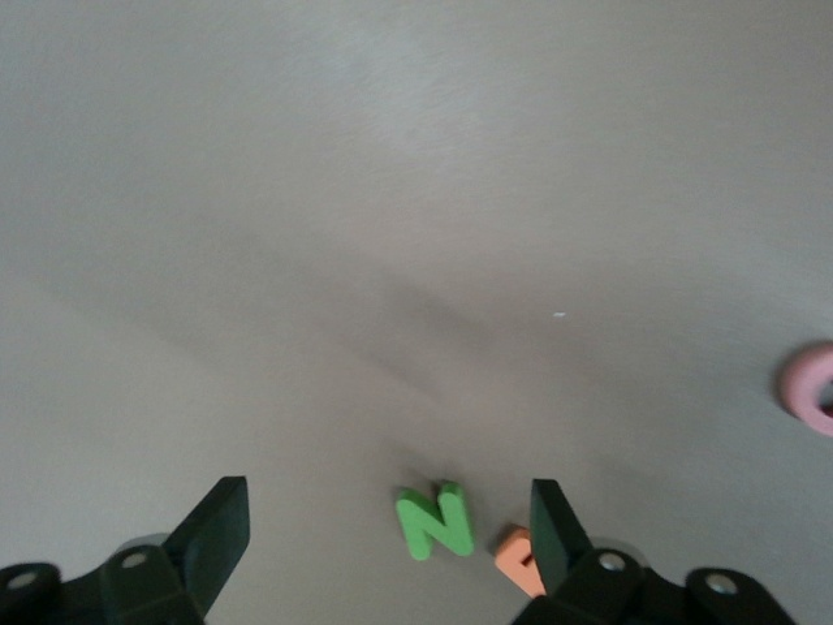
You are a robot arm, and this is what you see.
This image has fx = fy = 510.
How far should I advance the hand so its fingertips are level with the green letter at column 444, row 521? 6.1 cm
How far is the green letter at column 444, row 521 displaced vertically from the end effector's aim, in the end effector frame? down: 3.5 cm
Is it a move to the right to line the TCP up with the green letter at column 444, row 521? yes
